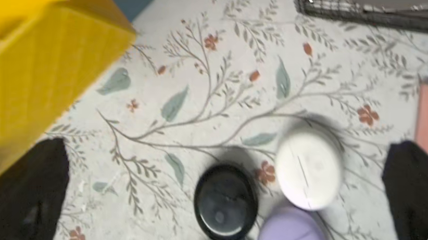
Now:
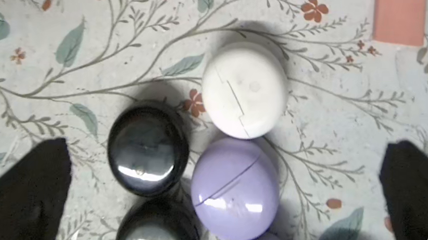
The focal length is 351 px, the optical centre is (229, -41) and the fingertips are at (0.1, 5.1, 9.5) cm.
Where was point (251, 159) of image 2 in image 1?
[309, 227]
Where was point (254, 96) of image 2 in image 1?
[317, 173]
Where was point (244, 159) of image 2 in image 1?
[304, 226]
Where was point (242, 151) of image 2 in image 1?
[302, 219]
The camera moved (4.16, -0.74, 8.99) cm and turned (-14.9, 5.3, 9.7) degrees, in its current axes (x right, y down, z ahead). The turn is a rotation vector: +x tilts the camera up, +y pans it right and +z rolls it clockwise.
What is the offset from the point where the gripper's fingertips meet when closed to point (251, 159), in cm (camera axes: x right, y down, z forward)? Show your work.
Match in image 1: (309, 227)
Lens distortion: small, but non-square pixels can throw off triangulation
Estimated depth ≈ 19.1 cm
Right of the camera ≈ 1.2 cm
Down from the camera ≈ 10.2 cm
From the fingertips = (right, down, depth) − fingertips = (1.2, 10.2, 19.1) − (0.1, 5.1, 9.5) = (1.1, 5.1, 9.6) cm
Between the fingers? no
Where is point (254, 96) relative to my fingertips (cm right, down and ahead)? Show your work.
Match in image 1: (317, 173)
Lens distortion: small, but non-square pixels can throw off triangulation
Estimated depth ≈ 19.1 cm
Right of the camera ≈ 1.4 cm
Down from the camera ≈ 7.0 cm
From the fingertips = (right, down, depth) − fingertips = (1.4, 7.0, 19.1) − (0.1, 5.1, 9.5) = (1.3, 1.9, 9.6) cm
Between the fingers? no
